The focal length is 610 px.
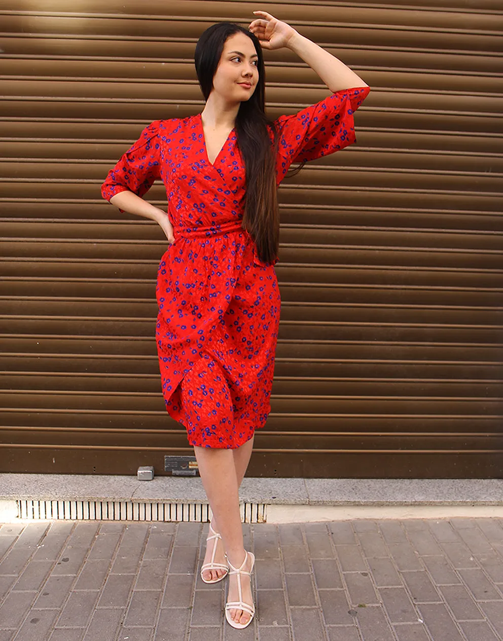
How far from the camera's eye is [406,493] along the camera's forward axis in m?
3.30

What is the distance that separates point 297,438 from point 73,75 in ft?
7.49

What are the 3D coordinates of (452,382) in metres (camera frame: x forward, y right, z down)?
(3.43, 1.14, 0.35)

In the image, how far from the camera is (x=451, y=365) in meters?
3.42

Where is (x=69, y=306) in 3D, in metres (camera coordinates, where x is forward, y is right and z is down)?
(3.32, -1.00, -0.08)

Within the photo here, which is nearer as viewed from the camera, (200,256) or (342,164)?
(200,256)

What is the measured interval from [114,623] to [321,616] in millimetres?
827

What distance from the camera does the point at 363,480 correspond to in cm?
344

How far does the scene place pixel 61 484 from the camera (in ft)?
10.9

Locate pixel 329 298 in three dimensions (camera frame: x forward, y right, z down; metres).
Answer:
(3.33, 0.43, -0.12)

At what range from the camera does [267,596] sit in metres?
2.59

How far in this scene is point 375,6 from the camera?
3.13 meters

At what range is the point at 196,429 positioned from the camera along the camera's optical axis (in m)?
2.30

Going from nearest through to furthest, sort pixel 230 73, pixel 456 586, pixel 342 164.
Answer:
pixel 230 73 < pixel 456 586 < pixel 342 164

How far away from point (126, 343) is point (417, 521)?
1832mm

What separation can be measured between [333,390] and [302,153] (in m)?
1.46

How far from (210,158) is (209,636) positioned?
1830 millimetres

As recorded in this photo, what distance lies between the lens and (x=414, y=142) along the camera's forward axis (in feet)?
10.6

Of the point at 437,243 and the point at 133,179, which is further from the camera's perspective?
the point at 437,243

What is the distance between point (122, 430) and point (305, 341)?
3.74 ft

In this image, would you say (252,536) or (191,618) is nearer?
(191,618)

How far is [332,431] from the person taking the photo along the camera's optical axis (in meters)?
3.42

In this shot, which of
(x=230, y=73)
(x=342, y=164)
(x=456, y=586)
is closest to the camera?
(x=230, y=73)
